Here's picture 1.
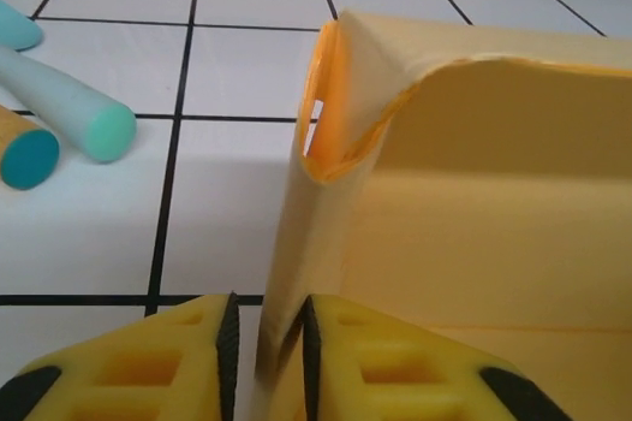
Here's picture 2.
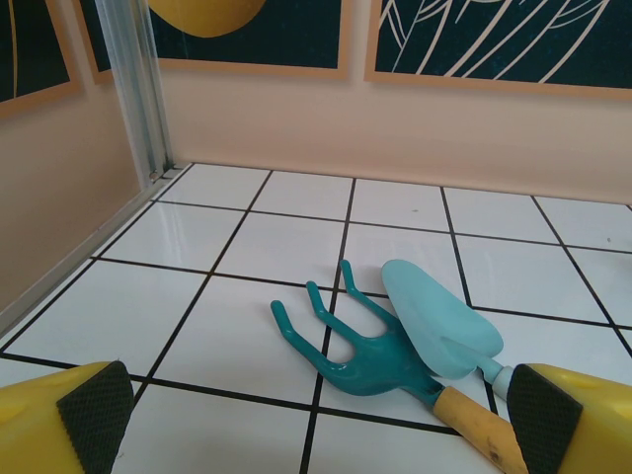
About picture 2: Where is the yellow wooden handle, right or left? Right.
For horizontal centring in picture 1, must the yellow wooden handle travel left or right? Right.
